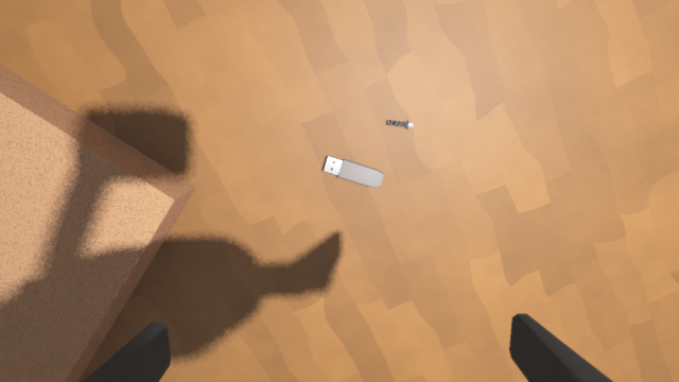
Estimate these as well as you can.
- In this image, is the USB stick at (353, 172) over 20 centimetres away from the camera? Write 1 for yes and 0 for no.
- 1
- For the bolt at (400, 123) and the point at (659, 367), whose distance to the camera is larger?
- The point at (659, 367)
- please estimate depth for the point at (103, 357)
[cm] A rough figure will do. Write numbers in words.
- Thirty-three centimetres
